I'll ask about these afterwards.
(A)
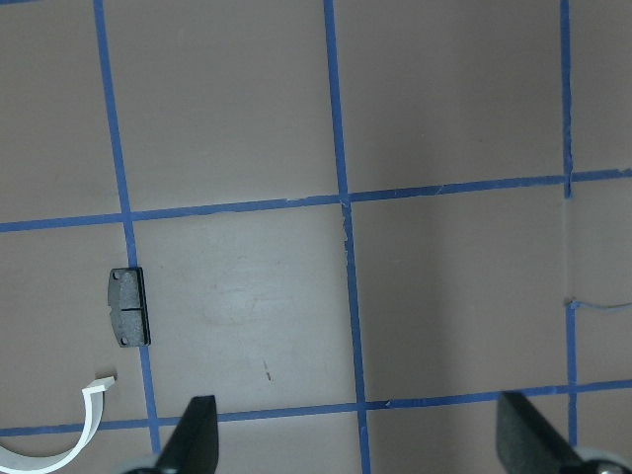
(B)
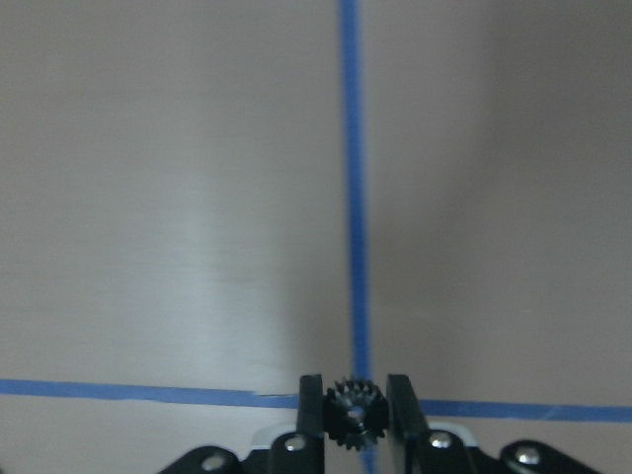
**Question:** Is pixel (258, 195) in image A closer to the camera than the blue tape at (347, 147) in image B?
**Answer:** nope

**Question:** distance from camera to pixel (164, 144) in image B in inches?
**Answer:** about 9.7 in

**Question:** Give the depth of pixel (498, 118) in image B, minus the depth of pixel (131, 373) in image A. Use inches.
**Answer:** -11.6 in

